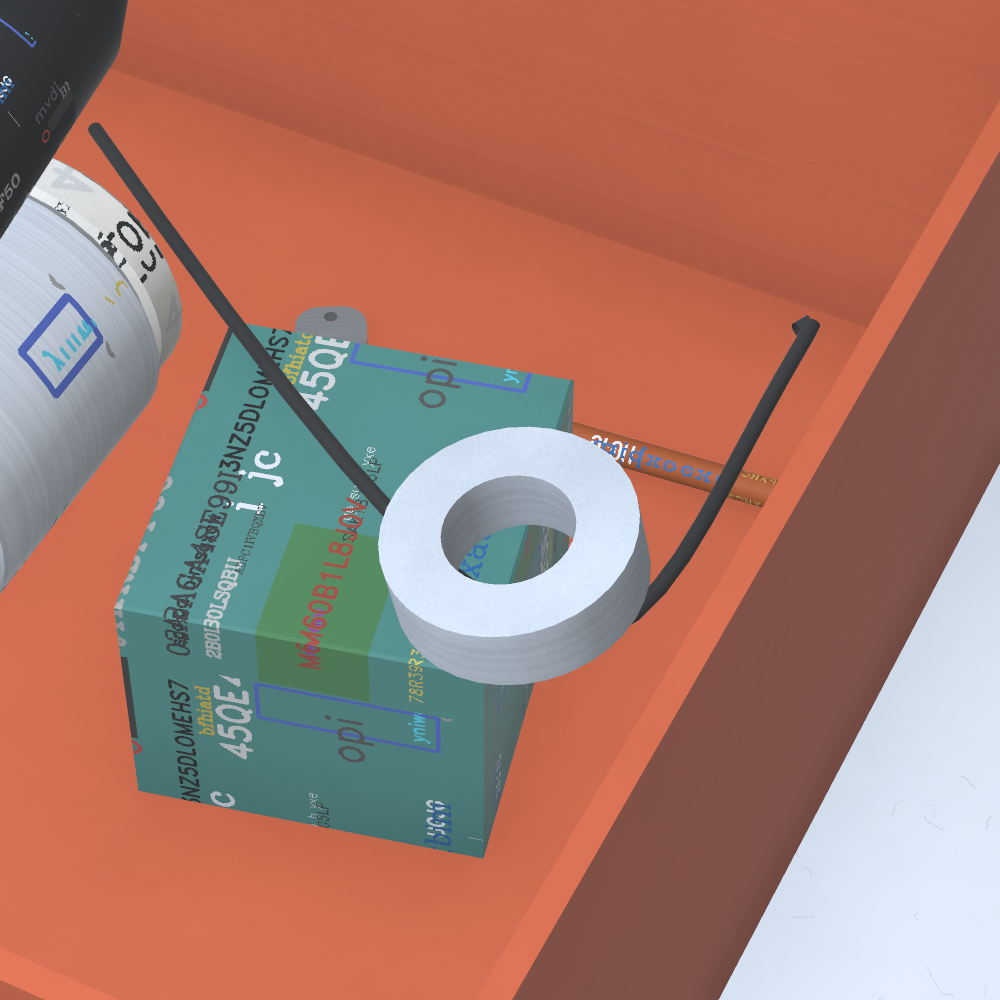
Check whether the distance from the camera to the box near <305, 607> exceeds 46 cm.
yes
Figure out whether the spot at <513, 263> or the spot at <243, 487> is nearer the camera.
the spot at <243, 487>
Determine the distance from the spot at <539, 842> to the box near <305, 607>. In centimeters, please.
9.8 cm
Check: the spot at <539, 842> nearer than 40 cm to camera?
no
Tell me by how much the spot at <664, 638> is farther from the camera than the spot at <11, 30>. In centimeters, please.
12.3 cm
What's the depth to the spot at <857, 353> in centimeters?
71.9 cm
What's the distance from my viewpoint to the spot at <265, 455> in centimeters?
81.9 cm
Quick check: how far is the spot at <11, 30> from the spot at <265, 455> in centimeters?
13.0 cm
